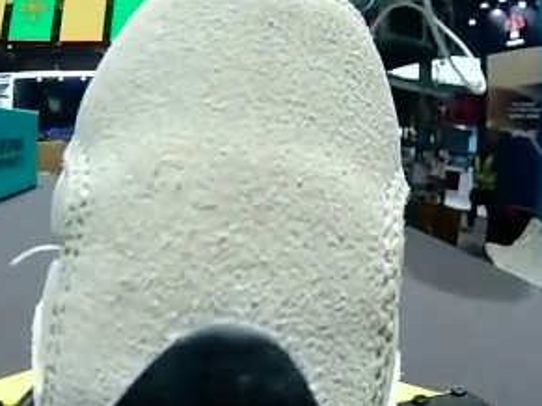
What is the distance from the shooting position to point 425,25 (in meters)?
2.47

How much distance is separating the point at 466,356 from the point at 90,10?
5620 mm

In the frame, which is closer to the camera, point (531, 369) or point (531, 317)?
point (531, 369)

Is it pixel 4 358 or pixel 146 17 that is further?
pixel 4 358

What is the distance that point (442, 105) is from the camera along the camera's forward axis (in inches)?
106.89

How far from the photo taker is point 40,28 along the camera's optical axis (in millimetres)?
4292

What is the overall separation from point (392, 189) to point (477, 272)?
35.1cm

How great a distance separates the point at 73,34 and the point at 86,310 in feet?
18.17

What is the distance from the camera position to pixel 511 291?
0.994ft

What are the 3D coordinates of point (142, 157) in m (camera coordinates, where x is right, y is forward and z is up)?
(-0.020, 0.059, 0.007)

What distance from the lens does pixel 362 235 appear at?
61 millimetres

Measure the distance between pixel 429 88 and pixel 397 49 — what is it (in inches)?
14.12

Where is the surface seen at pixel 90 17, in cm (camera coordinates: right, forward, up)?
(-231.3, 447.0, 254.8)

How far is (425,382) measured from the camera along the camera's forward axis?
0.16m

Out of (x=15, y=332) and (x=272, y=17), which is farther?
(x=15, y=332)

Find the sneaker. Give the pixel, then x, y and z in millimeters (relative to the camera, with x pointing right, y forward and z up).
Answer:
[218,198], at (-8, 58, 1)

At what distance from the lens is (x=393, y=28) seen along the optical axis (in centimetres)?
247.2

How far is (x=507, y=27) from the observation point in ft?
13.43
